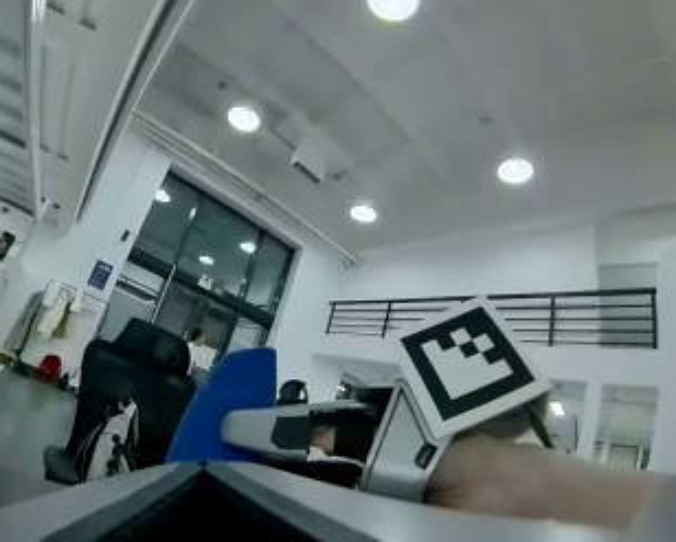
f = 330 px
Which one is more distant from the lens: point (424, 36) or point (299, 281)? point (299, 281)
Point (80, 123) — depth (metres)? 1.78
Point (273, 251): how much farther than point (34, 477) (metres)? 6.90
Is point (345, 53) nearer than 2 m to the camera or not? Answer yes or no. no
Say the depth of point (104, 106). I need it in metres. 1.64
how far is it point (345, 53) to point (273, 251)
I need it in metres. 4.06
